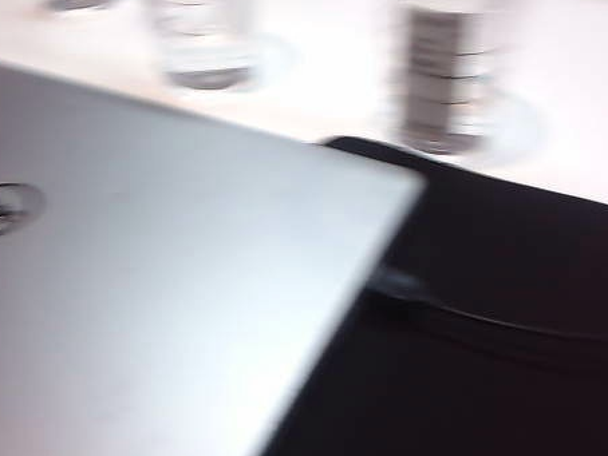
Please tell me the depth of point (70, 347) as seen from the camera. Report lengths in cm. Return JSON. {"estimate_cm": 20.7}
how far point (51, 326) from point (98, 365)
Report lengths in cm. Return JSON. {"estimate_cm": 2.7}
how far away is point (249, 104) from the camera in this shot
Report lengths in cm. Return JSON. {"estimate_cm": 38.6}
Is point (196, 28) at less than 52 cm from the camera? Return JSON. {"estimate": true}
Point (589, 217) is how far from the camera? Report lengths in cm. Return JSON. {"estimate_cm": 29.1}
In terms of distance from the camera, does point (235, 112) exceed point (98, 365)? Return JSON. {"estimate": true}
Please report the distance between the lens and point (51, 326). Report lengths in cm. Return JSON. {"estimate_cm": 21.4}
